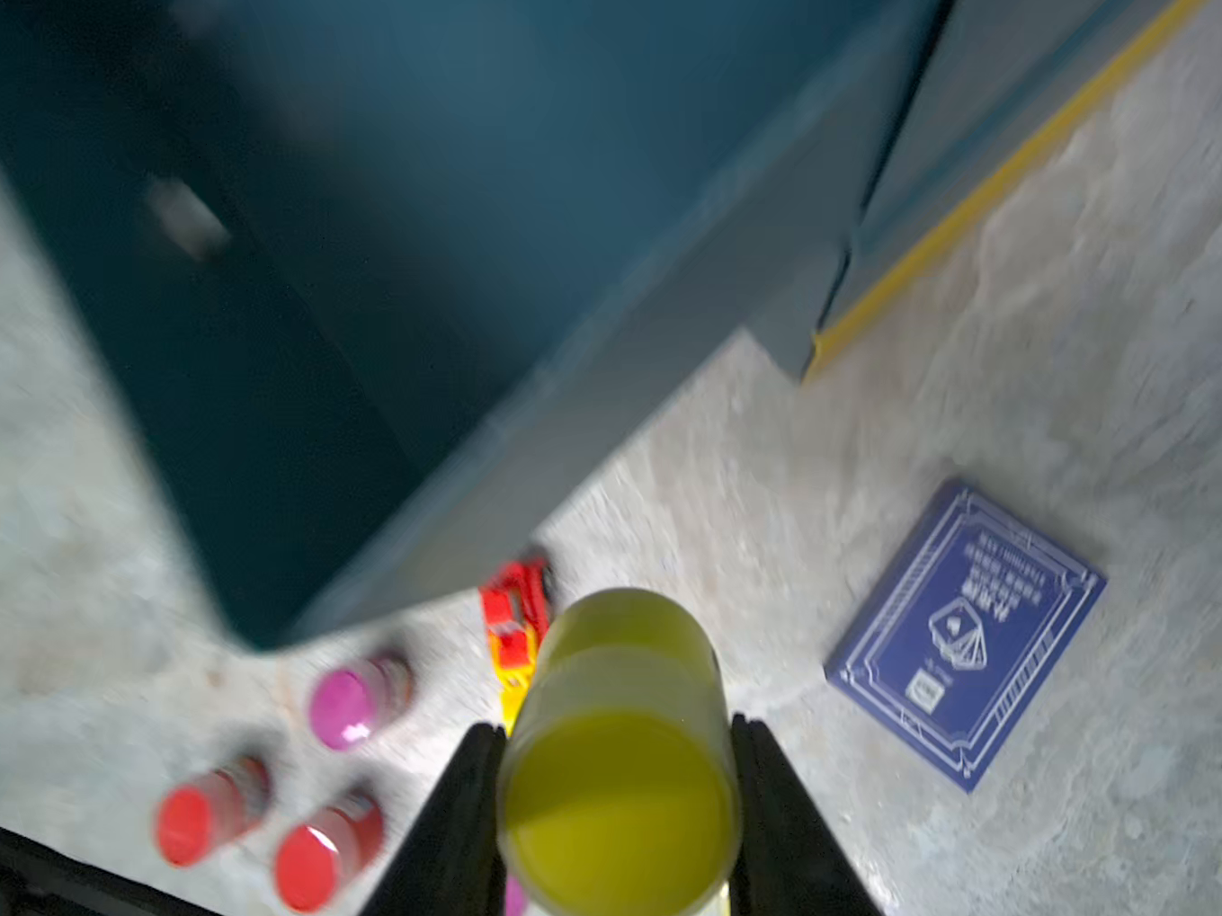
The estimated width of the magenta-lidded jar at (361, 696) is 0.03 meters.
The distance separating the toy car at (517, 594) and the magenta-lidded jar at (361, 696) is roughly 0.08 meters.
